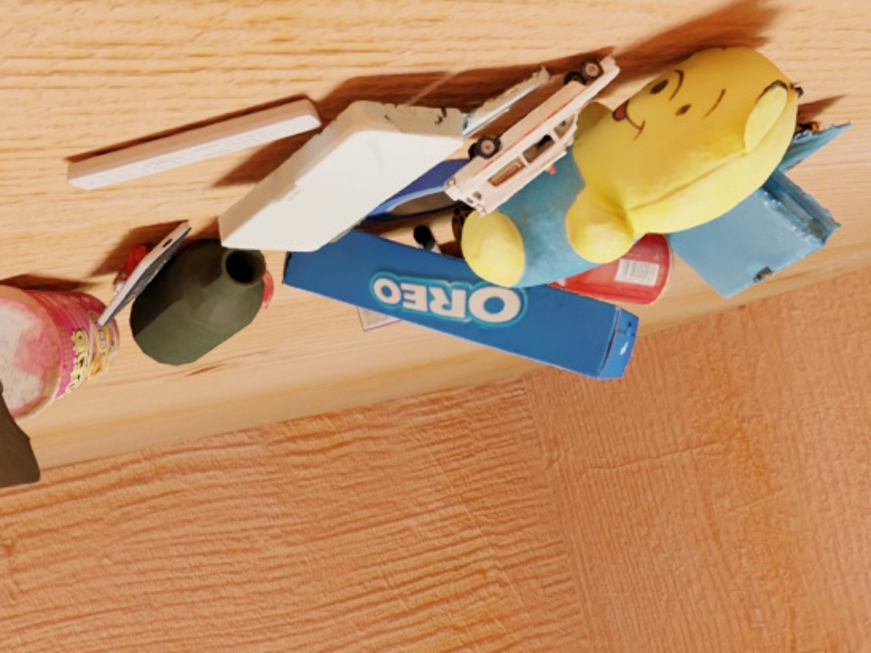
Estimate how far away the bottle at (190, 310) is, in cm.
106.0
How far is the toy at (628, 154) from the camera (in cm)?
84.7
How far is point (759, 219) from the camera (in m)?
1.142
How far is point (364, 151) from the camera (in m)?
0.812
